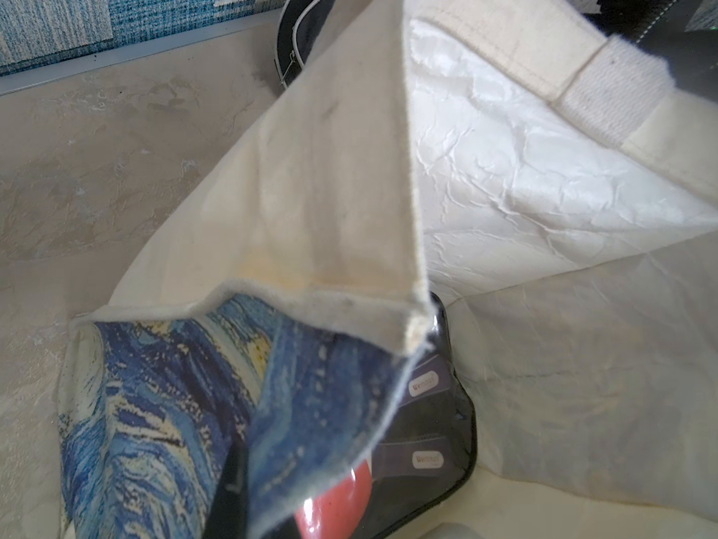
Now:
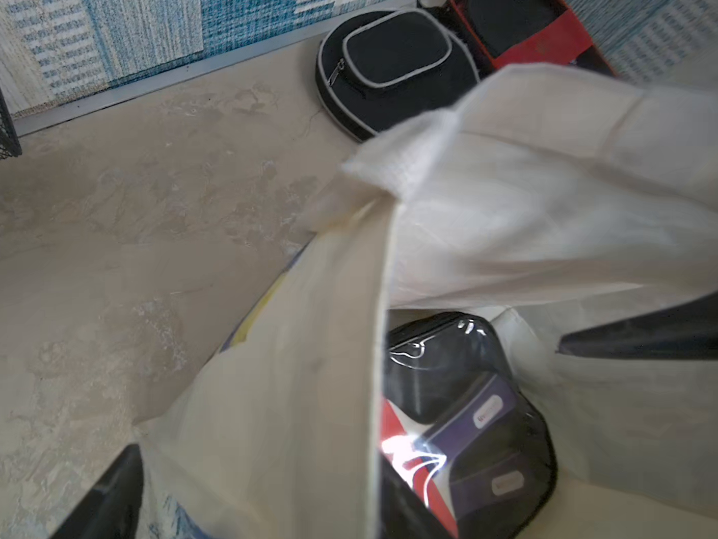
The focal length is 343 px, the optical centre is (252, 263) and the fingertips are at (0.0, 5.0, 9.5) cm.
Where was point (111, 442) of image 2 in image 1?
[0, 506]
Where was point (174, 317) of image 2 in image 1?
[80, 344]
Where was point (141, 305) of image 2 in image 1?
[39, 332]
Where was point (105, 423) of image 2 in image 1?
out of view
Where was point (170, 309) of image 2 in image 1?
[76, 334]
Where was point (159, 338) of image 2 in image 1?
[62, 370]
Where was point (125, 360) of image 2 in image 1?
[17, 401]
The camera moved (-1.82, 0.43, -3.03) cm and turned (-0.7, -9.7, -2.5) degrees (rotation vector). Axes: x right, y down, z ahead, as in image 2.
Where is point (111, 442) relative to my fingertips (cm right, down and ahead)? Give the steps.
Same point in image 1: (0, 506)
Lens distortion: small
Corrected for the turn = (0, 506) rotated by (0.7, 9.7, 2.5) degrees = (73, 467)
Shift in x = 73 - 111 = -38 px
Pixels from centre = 73 - 252 = -179 px
Depth = (focal length * move right - pixels from centre * move ahead) / shift = (343 * (-1.82) - (-179) * (-3.03)) / (-38) = (-624.26 - 542.37) / (-38) = -1166.63 / (-38) = 30.7 cm
Right of the camera: about -12.6 cm
Down from the camera: about 15.1 cm
From the fingertips = (right, down, depth) - fingertips = (-12.6, 15.1, 30.7) - (0.0, 5.0, 9.5) = (-12.6, 10.1, 21.2) cm
Between the fingers? no
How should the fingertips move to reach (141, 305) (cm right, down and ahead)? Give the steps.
Same point in image 1: (39, 332)
Lens distortion: small
Corrected for the turn = (39, 332) rotated by (0.7, 9.7, 2.5) degrees = (110, 315)
Shift in x = 110 - 141 = -31 px
Pixels from centre = 110 - 252 = -142 px
Depth = (focal length * move right - pixels from centre * move ahead) / shift = (343 * (-1.82) - (-142) * (-3.03)) / (-31) = (-624.26 - 430.26) / (-31) = -1054.52 / (-31) = 34.0 cm
Right of the camera: about -10.9 cm
Down from the camera: about 3.9 cm
From the fingertips = (right, down, depth) - fingertips = (-10.9, 3.9, 34.0) - (0.0, 5.0, 9.5) = (-10.9, -1.1, 24.5) cm
Between the fingers? no
